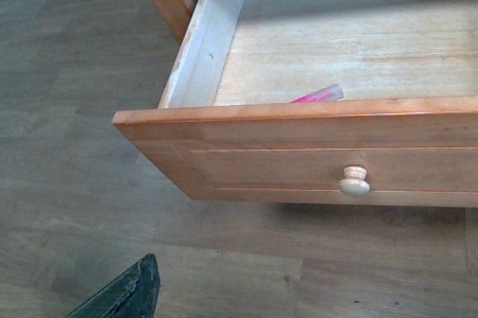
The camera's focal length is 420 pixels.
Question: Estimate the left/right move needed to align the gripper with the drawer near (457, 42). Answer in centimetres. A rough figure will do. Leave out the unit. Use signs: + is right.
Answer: 16

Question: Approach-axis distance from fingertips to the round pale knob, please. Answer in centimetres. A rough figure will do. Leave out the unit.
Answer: 21

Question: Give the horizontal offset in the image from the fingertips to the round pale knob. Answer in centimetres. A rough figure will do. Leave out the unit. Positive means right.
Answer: 4

